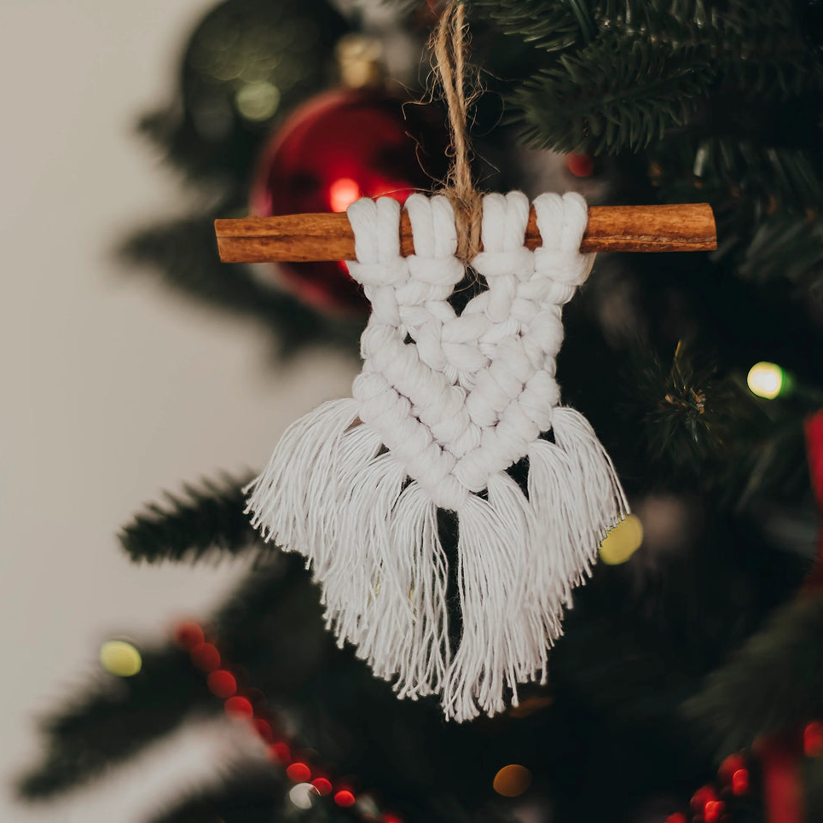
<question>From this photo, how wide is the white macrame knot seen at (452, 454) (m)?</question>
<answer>That'd be about 0.061 m.</answer>
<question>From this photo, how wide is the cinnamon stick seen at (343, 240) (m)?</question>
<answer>That'd be about 0.007 m.</answer>
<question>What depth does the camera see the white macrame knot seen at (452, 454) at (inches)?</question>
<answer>Roughly 6.5 in.</answer>
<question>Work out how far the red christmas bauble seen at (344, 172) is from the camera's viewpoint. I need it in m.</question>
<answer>About 0.173 m.</answer>
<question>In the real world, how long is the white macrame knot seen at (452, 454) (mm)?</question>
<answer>95 mm end to end.</answer>
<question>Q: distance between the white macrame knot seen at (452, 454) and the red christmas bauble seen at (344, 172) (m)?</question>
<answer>Roughly 0.059 m.</answer>
